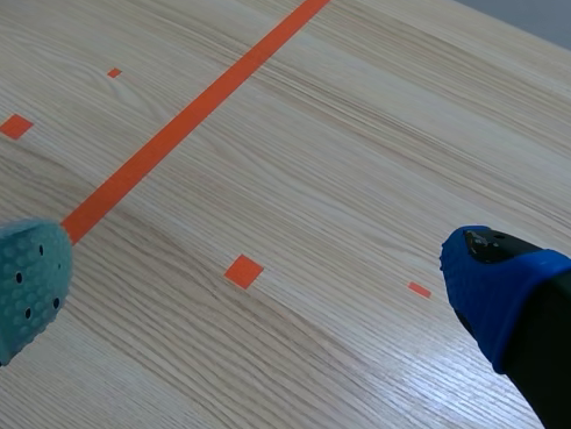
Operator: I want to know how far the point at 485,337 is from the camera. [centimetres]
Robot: The camera is 9.2 centimetres from the point at 485,337.
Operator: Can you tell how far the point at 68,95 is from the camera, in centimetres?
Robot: 37.6 centimetres from the camera.
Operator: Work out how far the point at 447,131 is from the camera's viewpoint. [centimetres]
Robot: Maybe 38.7 centimetres.
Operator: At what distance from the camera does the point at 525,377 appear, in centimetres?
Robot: It's roughly 8.4 centimetres from the lens.
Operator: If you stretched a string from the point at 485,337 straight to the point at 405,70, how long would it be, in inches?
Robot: About 14.8 inches, straight-line.
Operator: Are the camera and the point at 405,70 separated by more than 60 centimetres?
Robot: No.
